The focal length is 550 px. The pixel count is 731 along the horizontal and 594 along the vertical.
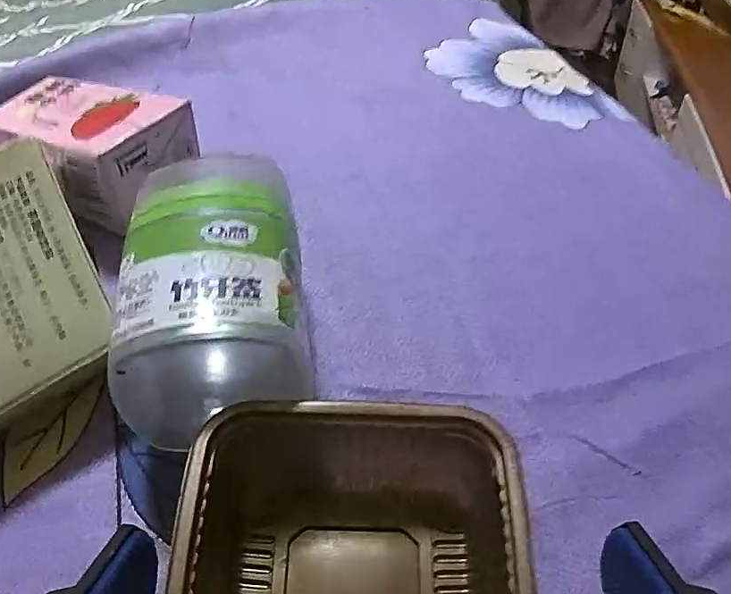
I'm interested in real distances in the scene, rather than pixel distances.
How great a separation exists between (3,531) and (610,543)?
0.504ft

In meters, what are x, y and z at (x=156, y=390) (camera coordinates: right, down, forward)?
(-0.045, 0.019, 0.112)

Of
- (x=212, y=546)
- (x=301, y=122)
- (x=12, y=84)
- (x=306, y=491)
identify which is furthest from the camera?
(x=12, y=84)

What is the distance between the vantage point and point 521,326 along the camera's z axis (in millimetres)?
173

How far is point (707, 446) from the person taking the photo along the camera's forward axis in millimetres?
142

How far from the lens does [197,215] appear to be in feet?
0.432

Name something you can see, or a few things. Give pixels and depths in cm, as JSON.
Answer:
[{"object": "pink box", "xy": [92, 139], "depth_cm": 18.4}, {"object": "purple floral tabletop", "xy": [555, 296], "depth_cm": 18.4}, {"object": "green label", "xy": [209, 296], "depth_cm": 11.3}, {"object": "brown plastic tray", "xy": [355, 567], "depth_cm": 11.6}]

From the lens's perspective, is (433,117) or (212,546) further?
(433,117)

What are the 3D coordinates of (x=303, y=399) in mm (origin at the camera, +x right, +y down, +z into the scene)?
(-14, 24, 125)

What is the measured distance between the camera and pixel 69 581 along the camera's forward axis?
109 mm

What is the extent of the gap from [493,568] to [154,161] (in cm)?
18.3

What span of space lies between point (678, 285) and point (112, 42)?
1.181 feet

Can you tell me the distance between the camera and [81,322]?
13.2 centimetres

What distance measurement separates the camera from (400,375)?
0.518 feet

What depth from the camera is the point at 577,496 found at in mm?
131

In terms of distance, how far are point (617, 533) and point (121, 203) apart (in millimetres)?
193

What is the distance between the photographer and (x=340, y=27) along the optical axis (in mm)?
347

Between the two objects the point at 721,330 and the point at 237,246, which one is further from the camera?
the point at 721,330
